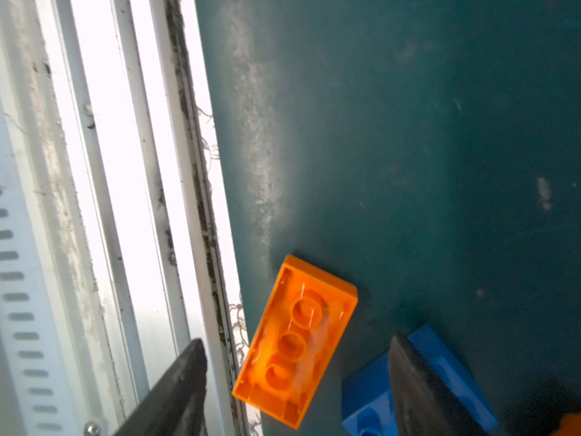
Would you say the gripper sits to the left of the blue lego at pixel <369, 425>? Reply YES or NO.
YES.

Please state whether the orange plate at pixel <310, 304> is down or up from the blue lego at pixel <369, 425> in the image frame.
Up.

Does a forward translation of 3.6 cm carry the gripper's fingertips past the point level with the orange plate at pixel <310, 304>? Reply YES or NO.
YES.

